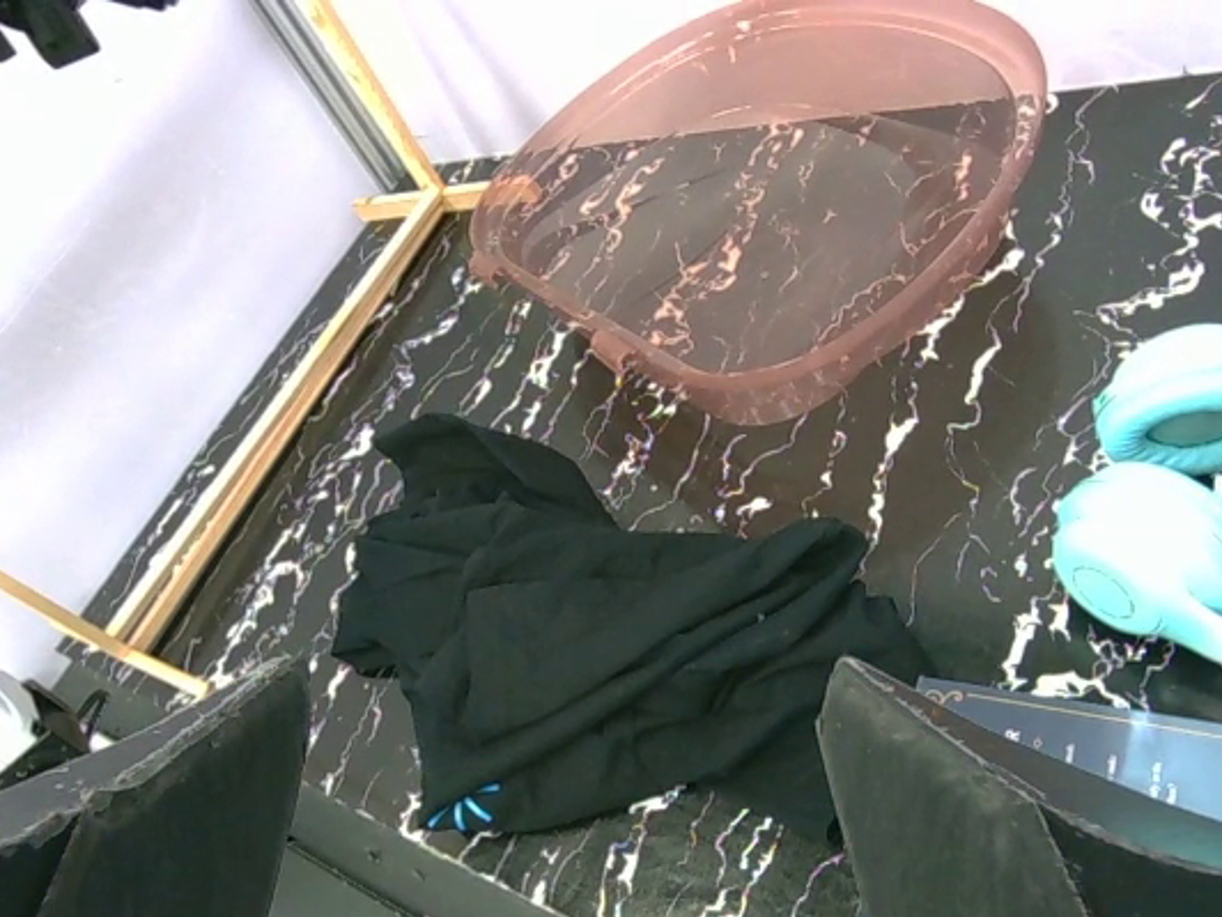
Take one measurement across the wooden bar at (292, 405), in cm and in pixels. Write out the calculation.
Physical size ≈ 57.1 cm
Edge pixels: (126, 640), (440, 197)
Size in pixels = √((440 − 126)² + (640 − 197)²) = 543 px
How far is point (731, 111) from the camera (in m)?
0.825
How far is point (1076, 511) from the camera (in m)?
0.441
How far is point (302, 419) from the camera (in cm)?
90.5
